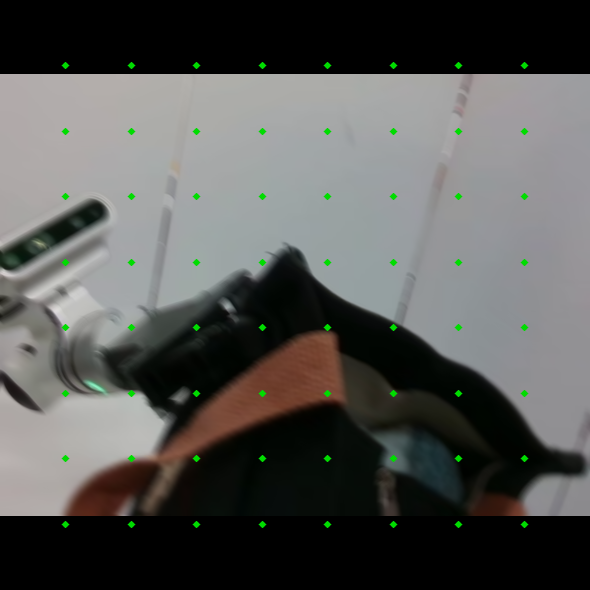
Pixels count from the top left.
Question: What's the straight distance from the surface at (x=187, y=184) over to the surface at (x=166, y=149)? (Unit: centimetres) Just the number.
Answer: 5.3

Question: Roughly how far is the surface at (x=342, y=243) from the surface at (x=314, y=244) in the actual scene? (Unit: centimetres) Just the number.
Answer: 4.3

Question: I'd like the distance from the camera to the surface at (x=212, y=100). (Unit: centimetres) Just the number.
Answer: 76.8

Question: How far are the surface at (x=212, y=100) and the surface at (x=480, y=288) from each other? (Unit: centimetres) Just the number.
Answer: 50.3

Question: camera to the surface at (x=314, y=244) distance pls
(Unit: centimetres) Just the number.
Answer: 85.1

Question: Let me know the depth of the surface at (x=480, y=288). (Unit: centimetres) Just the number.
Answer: 90.6

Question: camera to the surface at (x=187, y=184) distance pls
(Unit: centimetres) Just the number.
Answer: 79.3

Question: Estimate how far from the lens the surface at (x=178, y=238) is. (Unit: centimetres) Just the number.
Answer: 81.2

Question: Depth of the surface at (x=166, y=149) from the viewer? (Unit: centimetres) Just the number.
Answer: 77.5

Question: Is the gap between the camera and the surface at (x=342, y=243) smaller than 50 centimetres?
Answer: Nope

